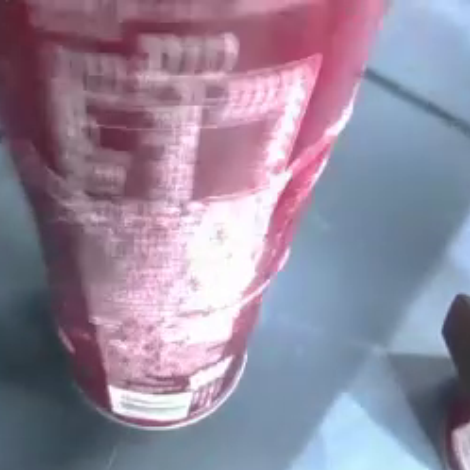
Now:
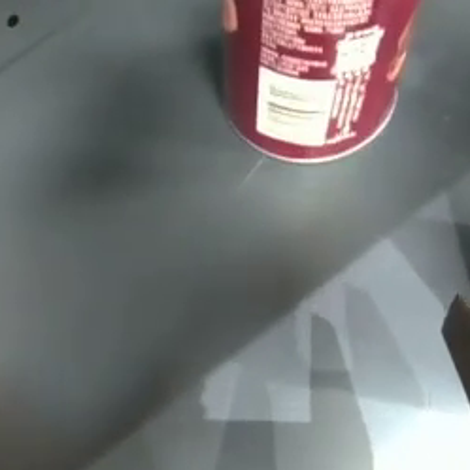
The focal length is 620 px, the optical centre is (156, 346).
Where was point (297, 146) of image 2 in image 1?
[162, 421]
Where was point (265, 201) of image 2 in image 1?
out of view
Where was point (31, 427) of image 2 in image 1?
out of view
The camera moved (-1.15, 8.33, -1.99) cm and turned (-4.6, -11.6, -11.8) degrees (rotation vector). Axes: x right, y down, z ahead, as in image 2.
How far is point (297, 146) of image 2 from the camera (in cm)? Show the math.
Same point in image 1: (162, 421)
Lens distortion: small
Corrected for the turn = (162, 421) rotated by (4.6, 11.6, 11.8) degrees = (277, 385)
Parallax in y = 385 - 146 = 239 px
Pixels from centre = 385 - 346 = 39 px
Depth = (focal length * move down - pixels from centre * move ahead) / parallax = (620 * 8.33 - 39 * (-1.99)) / 239 = (5164.6 - (-77.61)) / 239 = 5242.21 / 239 = 21.9 cm
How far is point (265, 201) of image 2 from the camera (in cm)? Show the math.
Same point in image 1: out of view, so can't triangulate
Depth ~ 22.9 cm
